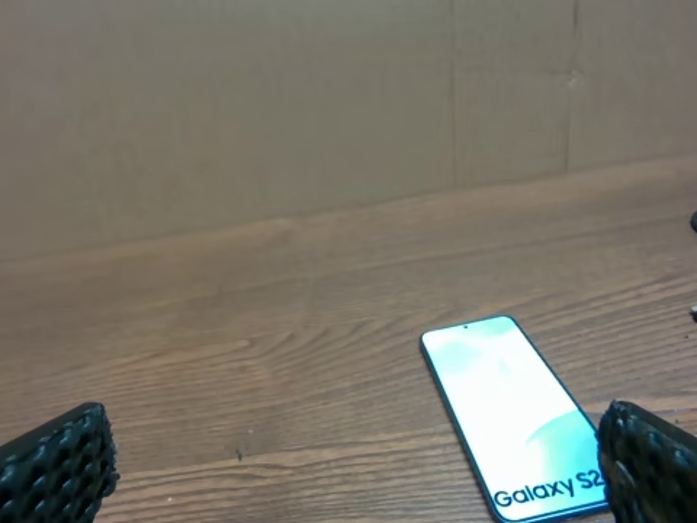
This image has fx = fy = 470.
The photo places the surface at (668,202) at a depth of 51 centimeters.
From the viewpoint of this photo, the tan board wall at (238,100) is 56 centimeters away.
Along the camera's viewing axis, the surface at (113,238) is 62 centimeters out.
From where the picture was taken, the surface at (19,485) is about 6 centimeters away.
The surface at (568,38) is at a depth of 56 centimeters.
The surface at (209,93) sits 55 centimeters from the camera.
